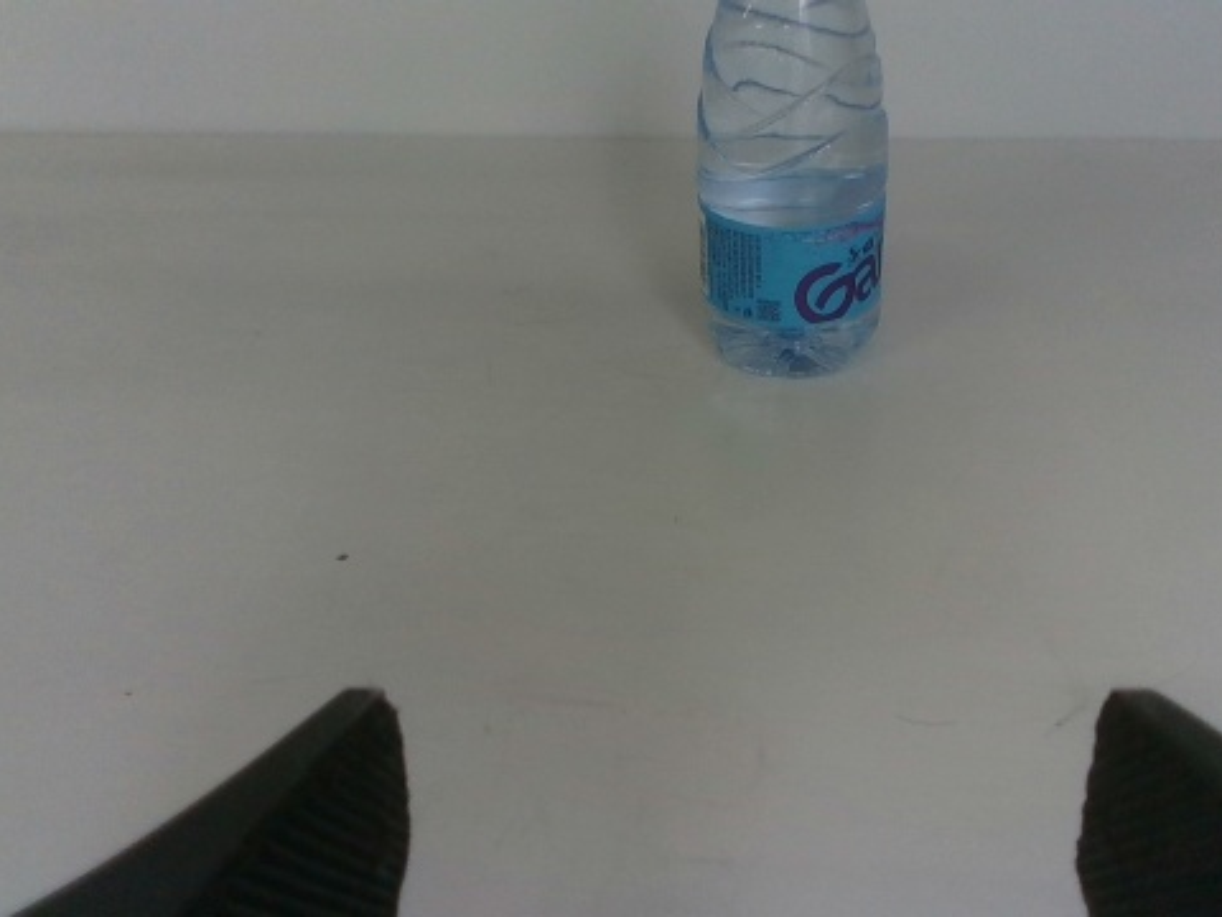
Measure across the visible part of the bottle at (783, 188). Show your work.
Real size ≈ 6.5 cm
Edges: (698, 188), (884, 188)
Apparent size = 884 - 698 = 186 px
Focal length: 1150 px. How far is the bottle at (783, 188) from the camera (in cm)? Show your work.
Distance = focal length · real size / apparent size = 1150 · 6.5 / 186 = 40.2 cm
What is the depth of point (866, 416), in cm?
40.4
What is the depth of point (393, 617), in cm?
33.3
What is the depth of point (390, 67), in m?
0.622
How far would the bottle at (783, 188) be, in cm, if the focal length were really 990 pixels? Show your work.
Distance = focal length · real size / apparent size = 990 · 6.5 / 186 = 34.6 cm
